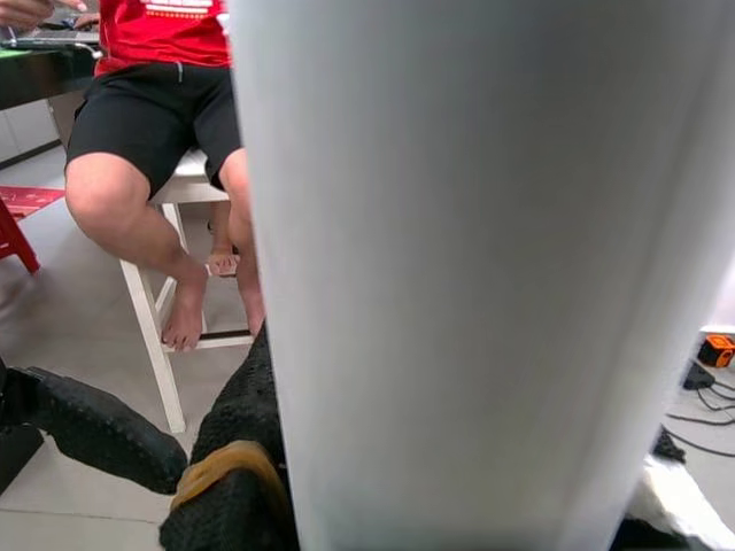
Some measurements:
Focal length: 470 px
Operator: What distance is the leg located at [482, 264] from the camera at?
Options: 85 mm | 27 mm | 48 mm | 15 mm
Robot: 48 mm
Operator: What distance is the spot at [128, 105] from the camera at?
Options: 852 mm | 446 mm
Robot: 852 mm
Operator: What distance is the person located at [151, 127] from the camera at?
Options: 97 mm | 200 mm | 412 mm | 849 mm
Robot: 849 mm
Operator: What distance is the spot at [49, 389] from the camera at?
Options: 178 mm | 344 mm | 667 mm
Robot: 178 mm
